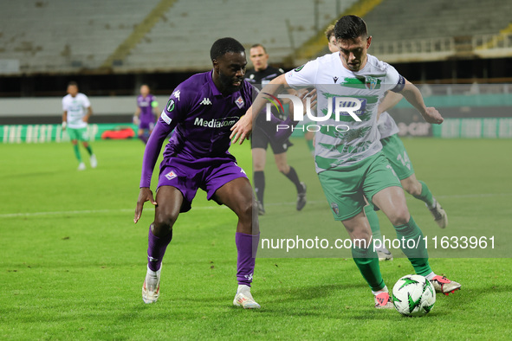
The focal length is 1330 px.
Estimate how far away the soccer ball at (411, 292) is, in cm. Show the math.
Opposite edges: (391, 295), (435, 295)
Real span ~ 28.0 cm
Apparent span = 435 - 391 = 44 px
Distance from the camera = focal length * real span / apparent span = 1330 * 28.0 / 44 = 846.4 cm
